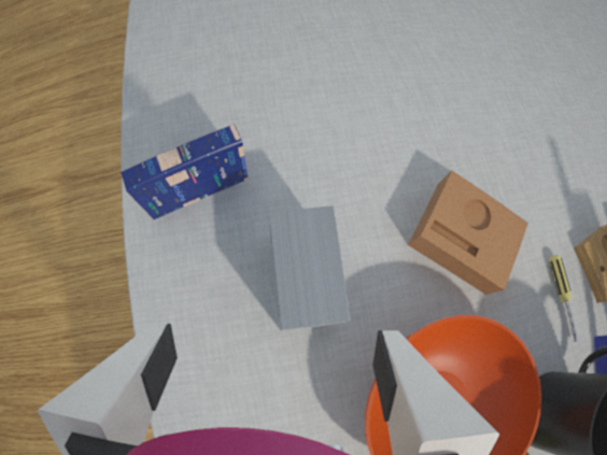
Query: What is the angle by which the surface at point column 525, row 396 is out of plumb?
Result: approximately 19°
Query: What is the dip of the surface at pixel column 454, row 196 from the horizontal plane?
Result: approximately 0°
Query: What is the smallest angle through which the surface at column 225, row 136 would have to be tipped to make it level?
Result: approximately 0°
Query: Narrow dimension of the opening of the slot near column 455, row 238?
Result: approximately 10 millimetres
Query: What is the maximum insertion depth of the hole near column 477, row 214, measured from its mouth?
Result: approximately 5 millimetres
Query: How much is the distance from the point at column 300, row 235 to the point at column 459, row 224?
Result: approximately 161 millimetres
